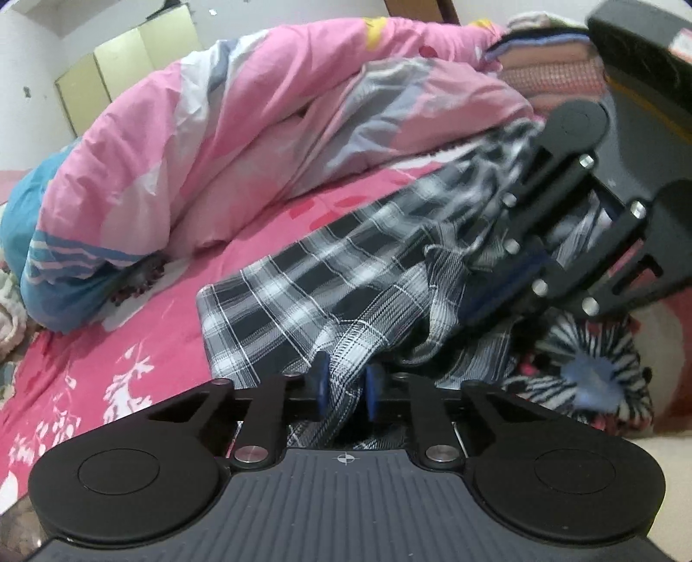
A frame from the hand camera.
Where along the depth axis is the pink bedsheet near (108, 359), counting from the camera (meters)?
0.308

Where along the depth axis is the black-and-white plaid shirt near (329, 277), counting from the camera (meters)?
0.269

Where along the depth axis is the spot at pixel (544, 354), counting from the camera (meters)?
0.152

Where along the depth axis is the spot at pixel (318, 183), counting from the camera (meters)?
0.521

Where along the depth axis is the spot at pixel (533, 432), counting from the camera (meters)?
0.063

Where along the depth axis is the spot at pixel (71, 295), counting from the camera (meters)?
0.341

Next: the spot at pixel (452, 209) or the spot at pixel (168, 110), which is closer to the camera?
spot at pixel (452, 209)

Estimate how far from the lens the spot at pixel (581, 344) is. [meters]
0.148

